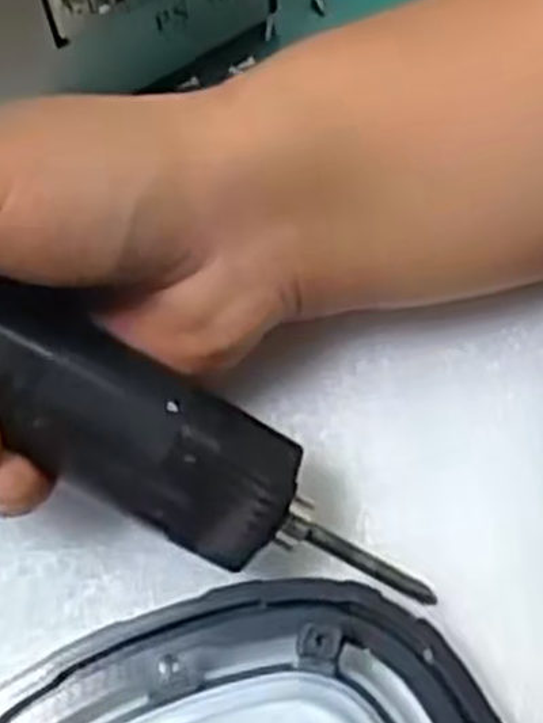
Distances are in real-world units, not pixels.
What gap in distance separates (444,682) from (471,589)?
0.091ft

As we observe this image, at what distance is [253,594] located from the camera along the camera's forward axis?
0.871 ft

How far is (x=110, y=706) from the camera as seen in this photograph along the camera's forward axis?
0.258 m

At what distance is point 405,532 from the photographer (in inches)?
11.15

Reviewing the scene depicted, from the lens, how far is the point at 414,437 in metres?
0.293

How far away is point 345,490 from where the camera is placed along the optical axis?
0.943 ft

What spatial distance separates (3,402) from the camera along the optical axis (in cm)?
24.7

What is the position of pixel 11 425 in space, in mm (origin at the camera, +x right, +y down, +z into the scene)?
(-57, 13, 248)

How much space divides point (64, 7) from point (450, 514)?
17.4cm

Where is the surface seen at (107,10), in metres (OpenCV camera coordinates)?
(-0.048, -0.101, 0.298)

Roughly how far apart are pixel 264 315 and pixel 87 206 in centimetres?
5.3

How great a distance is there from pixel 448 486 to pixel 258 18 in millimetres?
169

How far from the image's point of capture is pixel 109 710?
0.258 metres

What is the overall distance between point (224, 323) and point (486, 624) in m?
0.100

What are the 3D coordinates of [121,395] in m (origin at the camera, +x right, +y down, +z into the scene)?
(-0.034, 0.007, 0.252)

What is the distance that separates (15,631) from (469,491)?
0.386ft

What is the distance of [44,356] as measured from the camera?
250mm

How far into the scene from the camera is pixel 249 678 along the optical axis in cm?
25.7
